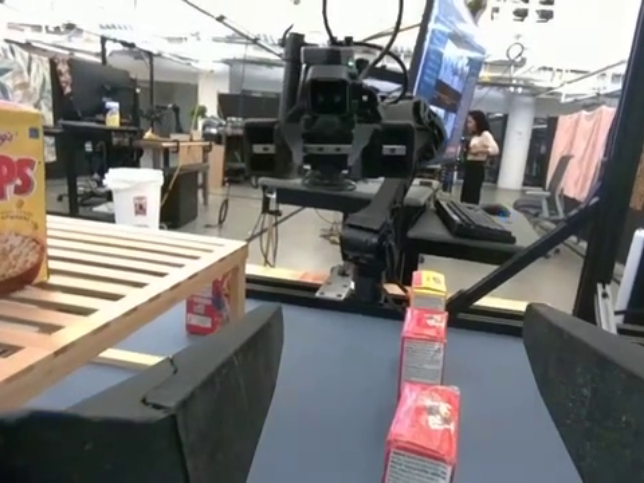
Query: Can you tell if your hand is to the left of the red box located at (423, 334)?
Result: Yes.
Query: To steer the gripper toward the red box located at (423, 334), which vertical direction in the image is correct?
Result: Down.
